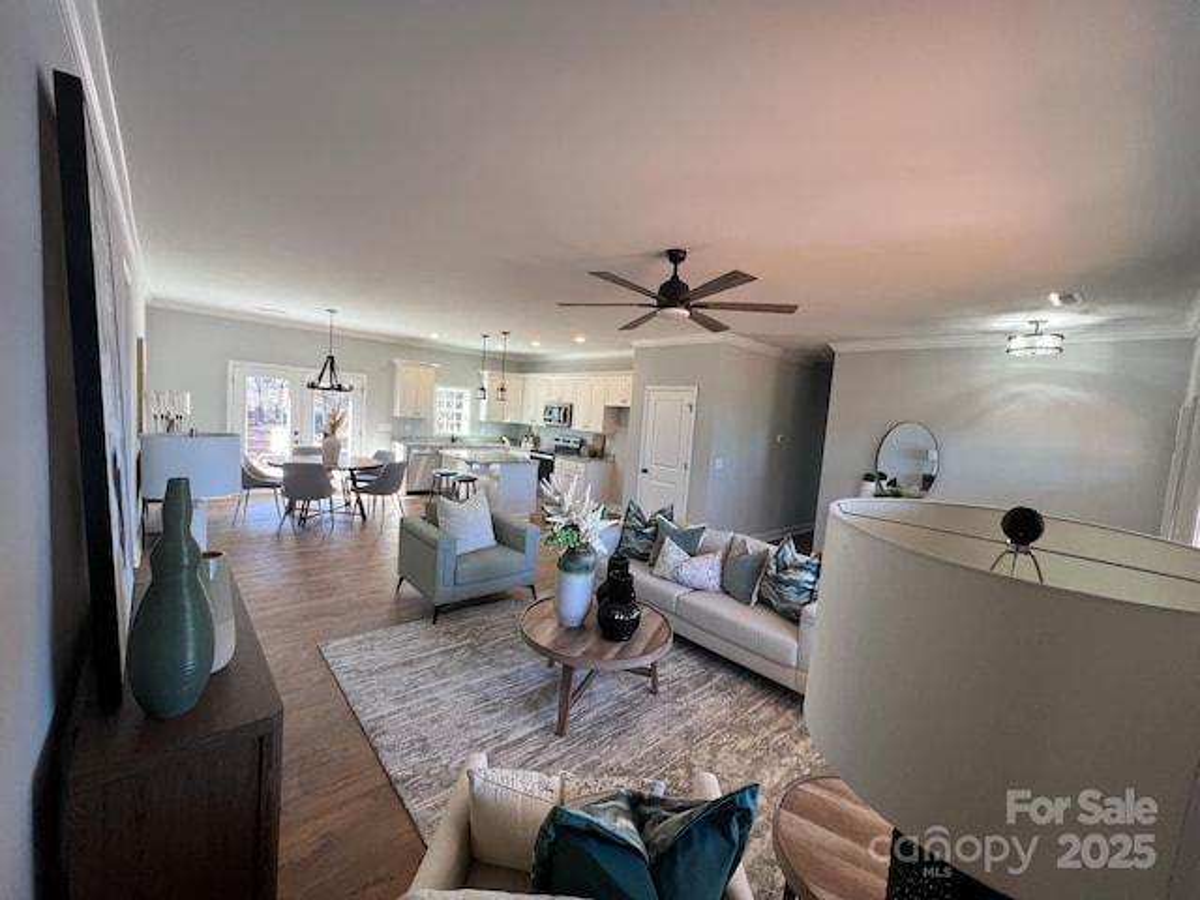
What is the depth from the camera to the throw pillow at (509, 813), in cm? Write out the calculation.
Edges: (515, 769), (515, 870)
Actual size across the line of sight ≈ 24.0 cm
Size in the image = 870 - 769 = 101 px
Focal length ≈ 500 px
Distance = focal length · actual size / size in the image = 500 · 24.0 / 101 = 118.8 cm
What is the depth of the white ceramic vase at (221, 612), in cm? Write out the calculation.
Edges: (214, 551), (227, 666)
Actual size across the line of sight ≈ 29.8 cm
Size in the image = √((227 - 214)² + (666 - 551)²) = 116 px
Distance = focal length · actual size / size in the image = 500 · 29.8 / 116 = 128.4 cm
